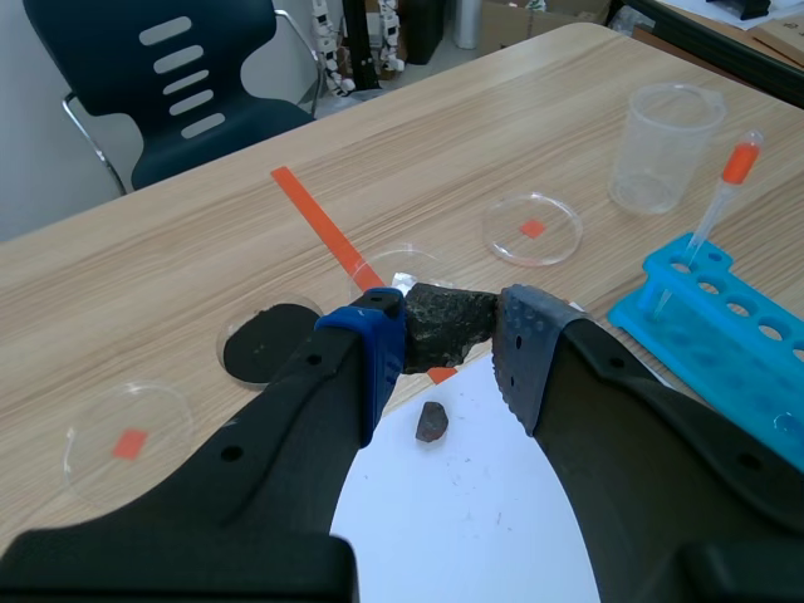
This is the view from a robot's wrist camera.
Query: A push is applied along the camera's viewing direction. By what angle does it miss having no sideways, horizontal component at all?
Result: 39°
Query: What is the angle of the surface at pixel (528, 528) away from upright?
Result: 89°
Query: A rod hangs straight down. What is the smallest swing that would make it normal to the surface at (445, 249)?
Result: 0°
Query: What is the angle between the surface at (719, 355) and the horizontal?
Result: 2°
